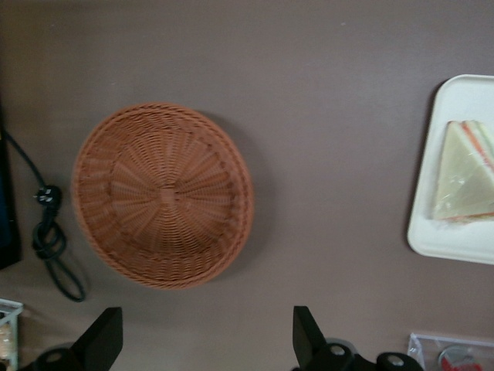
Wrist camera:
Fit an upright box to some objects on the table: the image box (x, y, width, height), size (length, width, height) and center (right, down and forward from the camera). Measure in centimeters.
- brown wicker basket: [73, 103, 180, 186]; [27.8, 27.5, 5.7]; [-13.0, 1.7, 48.3] cm
- black coiled cable: [2, 130, 84, 172]; [32.2, 7.4, 3.0]; [-35.7, 6.1, 53.8] cm

